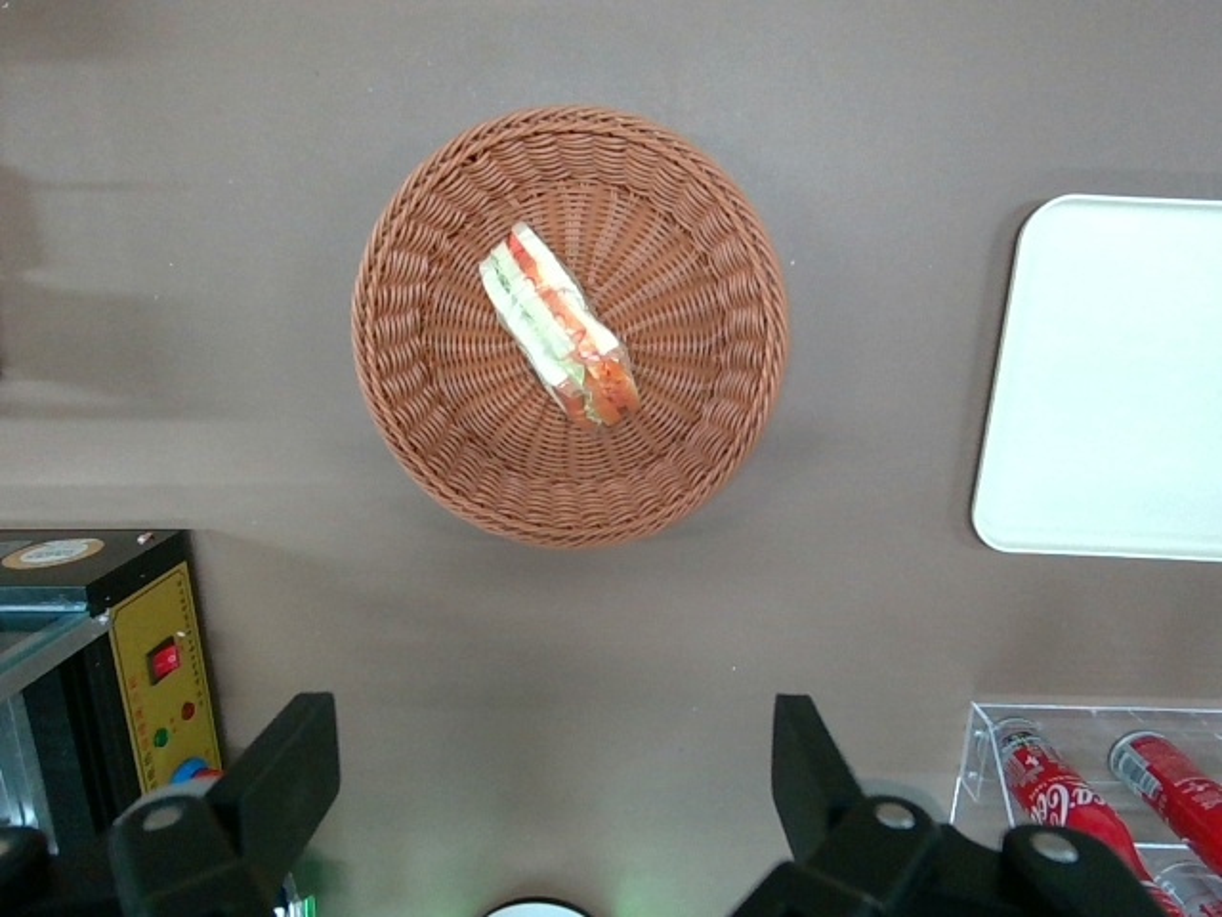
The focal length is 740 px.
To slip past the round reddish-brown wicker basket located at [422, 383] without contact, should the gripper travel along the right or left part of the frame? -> right
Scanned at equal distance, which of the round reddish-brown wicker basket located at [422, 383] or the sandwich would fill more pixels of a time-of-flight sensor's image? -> the round reddish-brown wicker basket
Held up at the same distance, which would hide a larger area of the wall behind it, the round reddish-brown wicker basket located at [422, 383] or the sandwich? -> the round reddish-brown wicker basket
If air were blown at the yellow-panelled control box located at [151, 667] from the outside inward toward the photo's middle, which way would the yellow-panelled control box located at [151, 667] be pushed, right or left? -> right
